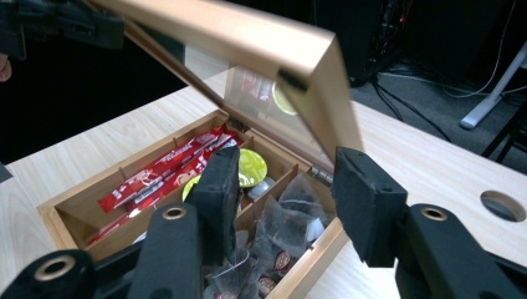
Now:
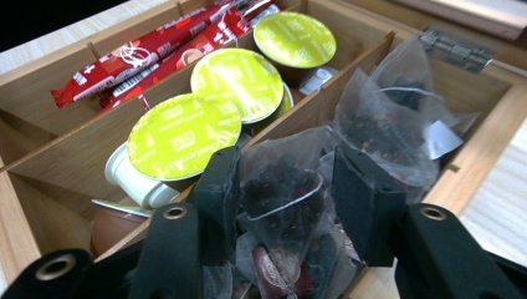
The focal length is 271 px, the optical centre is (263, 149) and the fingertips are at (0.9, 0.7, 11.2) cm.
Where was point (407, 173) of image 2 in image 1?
[294, 250]
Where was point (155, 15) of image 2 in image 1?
[160, 147]
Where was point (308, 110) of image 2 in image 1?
[248, 213]
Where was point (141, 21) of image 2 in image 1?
[151, 152]
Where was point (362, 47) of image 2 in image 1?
[284, 169]
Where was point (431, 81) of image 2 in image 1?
[315, 195]
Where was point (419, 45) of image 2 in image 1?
[307, 177]
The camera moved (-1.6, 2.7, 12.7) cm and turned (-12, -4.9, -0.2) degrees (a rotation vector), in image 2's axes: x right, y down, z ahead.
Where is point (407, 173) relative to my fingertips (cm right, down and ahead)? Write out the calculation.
Same point in image 1: (294, 250)
Lens distortion: small
Corrected for the turn = (294, 250) rotated by (12, 4.9, 0.2) degrees = (315, 190)
Shift in x = 315 − 407 = -92 px
Pixels from centre = 315 − 263 = 52 px
Depth = (focal length × move right − pixels from centre × move ahead) ÷ shift = (271 × (-1.6) − 52 × 12.7) ÷ (-92) = (-433.6 − 660.4) ÷ (-92) = -1094 ÷ (-92) = 11.9 cm
Right of the camera = (x − centre x) × depth ÷ focal length = (407 − 263) × 11.9 ÷ 271 = 6.3 cm
Down from the camera = (y − centre y) × depth ÷ focal length = (173 − 149) × 11.9 ÷ 271 = 1.1 cm
Offset = (right, down, depth) − fingertips = (6.3, 1.1, 11.9) − (0.9, 0.7, 11.2) = (5.4, 0.4, 0.7) cm
Is that point where the fingertips would close? no
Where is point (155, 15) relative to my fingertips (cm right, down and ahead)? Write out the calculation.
Same point in image 1: (160, 147)
Lens distortion: small
Corrected for the turn = (160, 147) rotated by (12, 4.9, 0.2) degrees = (184, 90)
Shift in y = 90 − 15 = 75 px
Pixels from centre = 90 − 149 = -59 px
Depth = (focal length × move down − pixels from centre × move ahead) ÷ shift = (271 × 2.7 − (-59) × 12.7) ÷ 75 = (731.7 − (-749.3)) ÷ 75 = 1481 ÷ 75 = 19.7 cm
Right of the camera = (x − centre x) × depth ÷ focal length = (155 − 263) × 19.7 ÷ 271 = -7.9 cm
Down from the camera = (y − centre y) × depth ÷ focal length = (15 − 149) × 19.7 ÷ 271 = -9.7 cm
Offset = (right, down, depth) − fingertips = (-7.9, -9.7, 19.7) − (0.9, 0.7, 11.2) = (-8.8, -10.4, 8.5) cm
Is that point where the fingertips would close? no
